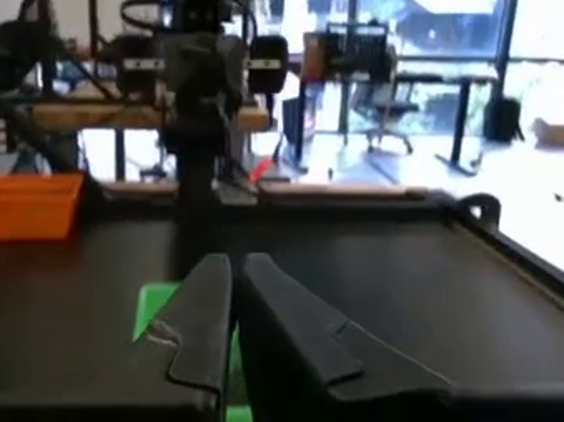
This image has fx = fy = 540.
Say which is nearer to the lens: the spot at pixel (445, 118) or the spot at pixel (237, 233).
(a) the spot at pixel (445, 118)
(b) the spot at pixel (237, 233)
=> b
please estimate depth for the spot at pixel (378, 200)
(a) 0.84 m
(b) 2.90 m
(c) 1.56 m
=> a
Can you estimate how far the spot at pixel (438, 165) is from the spot at pixel (378, 200)?
(a) 2.90 m
(b) 1.67 m
=> a
Depth check: is the spot at pixel (438, 165) in front of the spot at pixel (390, 309) from the camera's point of view?
(a) No
(b) Yes
=> a
the depth at the spot at pixel (137, 286)?
(a) 0.18 m
(b) 0.90 m
(c) 0.30 m
(d) 0.52 m
=> d
